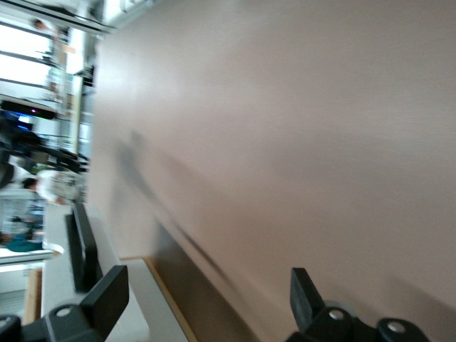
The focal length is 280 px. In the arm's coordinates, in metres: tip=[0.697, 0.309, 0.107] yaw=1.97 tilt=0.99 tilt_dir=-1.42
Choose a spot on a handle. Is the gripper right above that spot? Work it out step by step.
Handle: pixel (80, 246)
Spot straight below the gripper: (319, 252)
Offset right in the image ≈ -0.212 m
Offset up in the image ≈ -0.009 m, after correcting for the viewing angle (in raw pixels, the point is above the landing spot)
Image right, in the arm's axes = (cos(yaw), sin(yaw)) = (cos(1.97), sin(1.97)) = (-0.389, 0.921)
Image up, in the arm's axes = (-sin(yaw), cos(yaw)) = (-0.921, -0.389)
Move = offset right · image right + offset up · image up = -0.212 · (-0.389, 0.921) + (-0.009) · (-0.921, -0.389) = (0.091, -0.192) m
Goal = tip + move = (0.697, 0.309) + (0.091, -0.192) = (0.788, 0.117) m
Distance to move = √(0.091² + (-0.192)²) = 0.212 m
Lined up (within 0.02 m)? 0.212 ≥ 0.02, so no
